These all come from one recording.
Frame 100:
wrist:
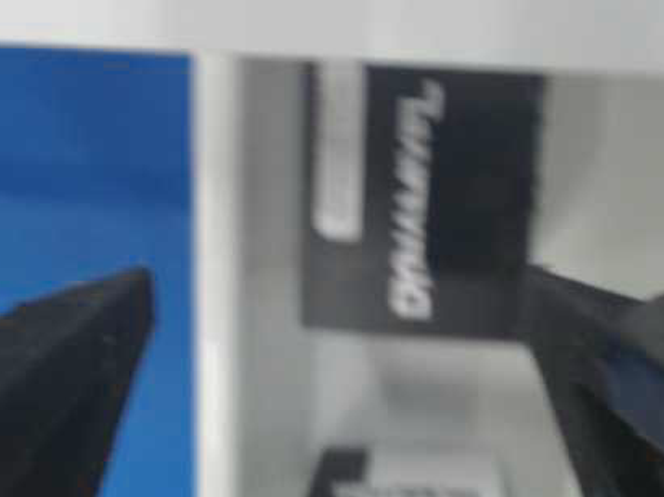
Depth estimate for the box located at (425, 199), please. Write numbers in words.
twenty centimetres
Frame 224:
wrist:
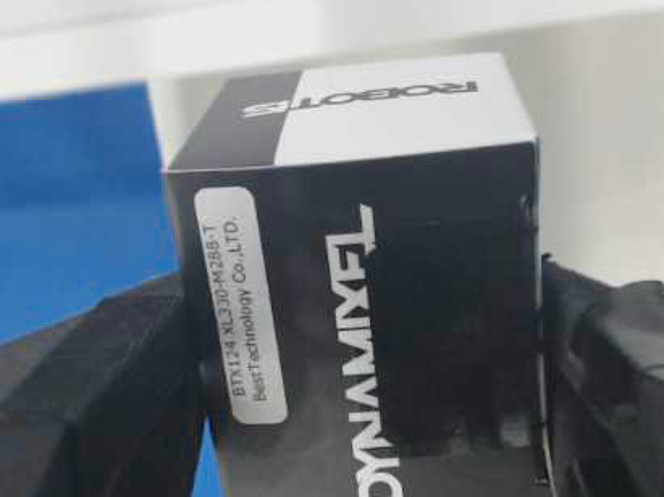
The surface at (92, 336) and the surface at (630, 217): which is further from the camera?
the surface at (630, 217)
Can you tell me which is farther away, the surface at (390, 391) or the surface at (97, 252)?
the surface at (97, 252)
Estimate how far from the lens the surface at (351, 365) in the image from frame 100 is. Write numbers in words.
twenty-seven centimetres
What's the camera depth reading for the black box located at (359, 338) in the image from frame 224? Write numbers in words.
twelve centimetres
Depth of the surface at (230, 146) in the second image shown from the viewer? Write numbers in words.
twelve centimetres
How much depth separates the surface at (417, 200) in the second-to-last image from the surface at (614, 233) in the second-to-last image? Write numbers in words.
five centimetres
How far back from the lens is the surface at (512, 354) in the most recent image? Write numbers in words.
thirteen centimetres
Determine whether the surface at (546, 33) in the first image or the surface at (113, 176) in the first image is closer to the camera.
the surface at (546, 33) in the first image
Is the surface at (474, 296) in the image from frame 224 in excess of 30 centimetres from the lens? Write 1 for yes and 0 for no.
0
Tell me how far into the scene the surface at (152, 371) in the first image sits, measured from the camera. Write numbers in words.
twenty-eight centimetres
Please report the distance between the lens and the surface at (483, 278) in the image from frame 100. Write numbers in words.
twenty-one centimetres
